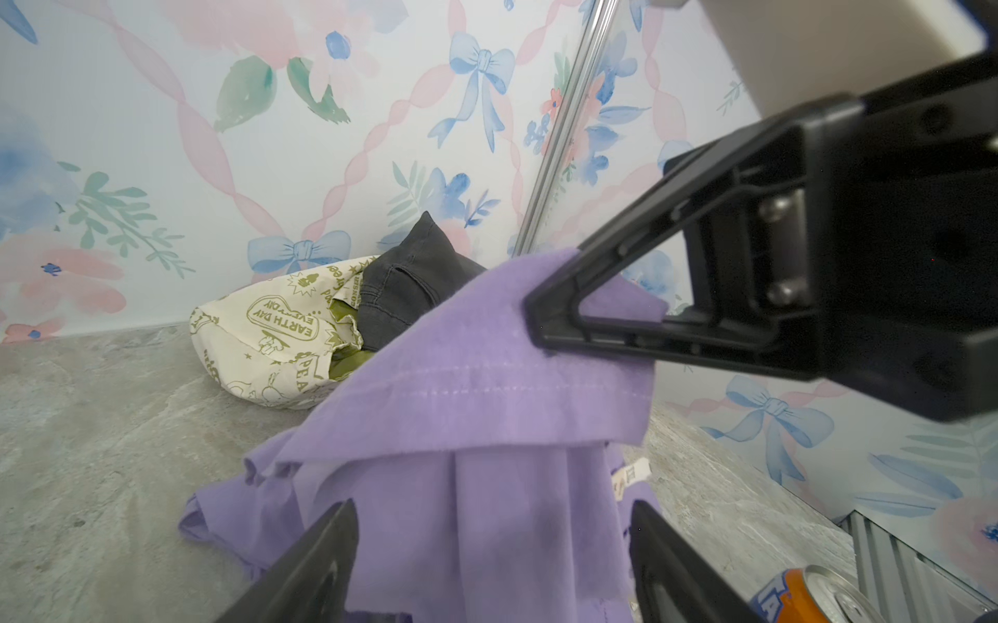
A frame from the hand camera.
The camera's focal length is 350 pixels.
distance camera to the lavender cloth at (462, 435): 10 cm
